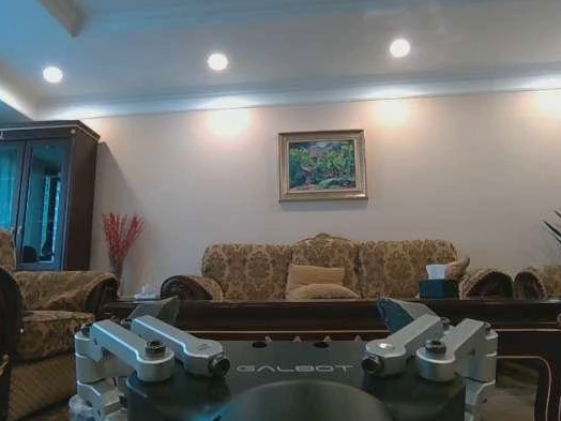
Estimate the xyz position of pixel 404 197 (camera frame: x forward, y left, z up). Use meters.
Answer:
(3.873, -1.117, 0.114)

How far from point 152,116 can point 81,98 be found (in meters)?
0.816

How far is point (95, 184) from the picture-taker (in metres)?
4.114

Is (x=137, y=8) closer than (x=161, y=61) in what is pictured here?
Yes

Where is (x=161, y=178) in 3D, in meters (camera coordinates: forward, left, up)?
(4.080, 1.165, 0.312)

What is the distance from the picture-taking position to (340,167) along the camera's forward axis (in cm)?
396.2

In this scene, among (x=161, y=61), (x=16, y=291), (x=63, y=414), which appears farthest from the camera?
(x=161, y=61)

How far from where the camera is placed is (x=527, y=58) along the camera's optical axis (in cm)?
388.8

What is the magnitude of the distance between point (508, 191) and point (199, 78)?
301.5cm

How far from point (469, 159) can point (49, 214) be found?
12.658 feet

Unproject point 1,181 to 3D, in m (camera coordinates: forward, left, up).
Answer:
(3.789, 2.599, 0.270)

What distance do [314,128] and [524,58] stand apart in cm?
197.3

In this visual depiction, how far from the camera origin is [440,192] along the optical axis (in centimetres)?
385.8

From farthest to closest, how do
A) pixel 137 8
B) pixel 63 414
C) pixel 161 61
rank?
pixel 161 61
pixel 137 8
pixel 63 414

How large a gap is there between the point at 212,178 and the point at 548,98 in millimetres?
3204

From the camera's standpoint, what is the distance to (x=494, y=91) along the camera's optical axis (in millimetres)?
4019

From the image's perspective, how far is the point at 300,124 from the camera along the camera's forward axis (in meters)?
4.091

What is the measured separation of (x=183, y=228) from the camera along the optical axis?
12.985ft

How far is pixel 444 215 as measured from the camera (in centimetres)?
381.4

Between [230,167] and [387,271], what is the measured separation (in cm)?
172.7

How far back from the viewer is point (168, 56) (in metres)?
3.658

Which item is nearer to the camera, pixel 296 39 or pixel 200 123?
pixel 296 39

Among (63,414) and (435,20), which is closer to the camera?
(63,414)
